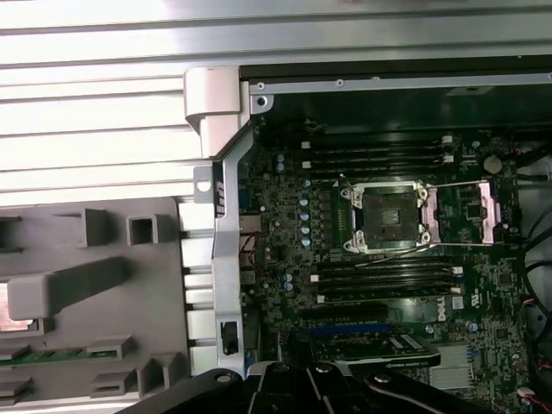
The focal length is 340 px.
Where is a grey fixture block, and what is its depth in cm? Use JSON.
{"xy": [37, 297], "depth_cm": 23.0}
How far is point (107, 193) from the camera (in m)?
0.378
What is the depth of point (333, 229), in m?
0.361
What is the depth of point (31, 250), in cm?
36.8
